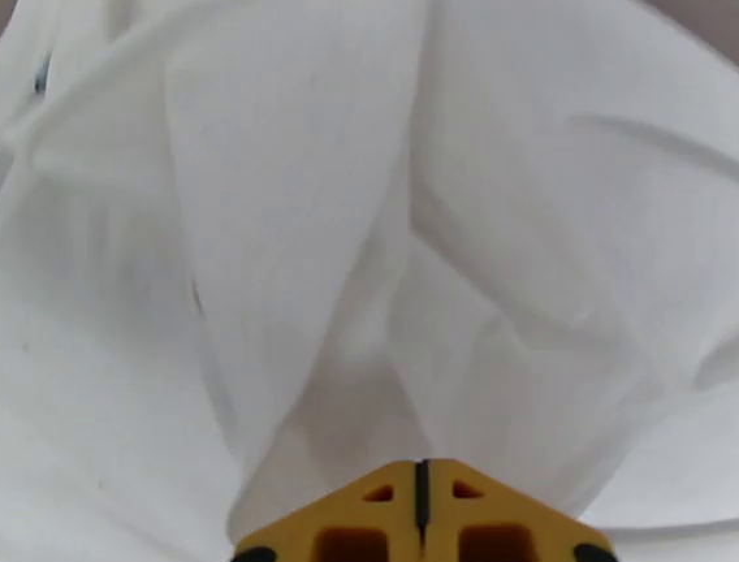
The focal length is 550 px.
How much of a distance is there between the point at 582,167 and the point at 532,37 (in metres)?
0.052

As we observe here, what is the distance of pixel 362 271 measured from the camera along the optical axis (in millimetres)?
137

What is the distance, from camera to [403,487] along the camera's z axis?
0.268ft

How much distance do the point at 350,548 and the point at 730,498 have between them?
7.84 inches

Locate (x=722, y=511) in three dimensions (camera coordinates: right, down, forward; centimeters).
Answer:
(15.0, 10.6, 18.2)

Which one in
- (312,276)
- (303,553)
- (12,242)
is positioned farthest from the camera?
(12,242)

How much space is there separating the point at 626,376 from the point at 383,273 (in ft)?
0.300

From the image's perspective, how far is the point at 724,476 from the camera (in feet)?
0.599

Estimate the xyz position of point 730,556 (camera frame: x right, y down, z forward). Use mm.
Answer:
(161, 133, 182)

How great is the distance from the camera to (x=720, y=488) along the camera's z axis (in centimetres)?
18.2

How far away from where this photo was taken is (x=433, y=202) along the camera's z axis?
0.143 metres

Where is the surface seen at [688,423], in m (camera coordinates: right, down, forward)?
(0.123, 0.059, 0.181)

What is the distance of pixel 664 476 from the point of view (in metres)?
0.180

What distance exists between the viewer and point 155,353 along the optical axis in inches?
6.56

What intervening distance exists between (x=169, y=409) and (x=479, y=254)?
10.9 centimetres

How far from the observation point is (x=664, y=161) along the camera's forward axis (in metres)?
0.183

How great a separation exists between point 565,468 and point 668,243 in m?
0.093

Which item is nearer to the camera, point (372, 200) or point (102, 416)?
point (372, 200)

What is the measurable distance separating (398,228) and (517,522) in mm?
85

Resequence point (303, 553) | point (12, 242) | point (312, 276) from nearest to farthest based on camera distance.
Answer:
point (303, 553)
point (312, 276)
point (12, 242)

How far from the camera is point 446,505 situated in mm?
76

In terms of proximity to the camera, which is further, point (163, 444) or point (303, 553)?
point (163, 444)
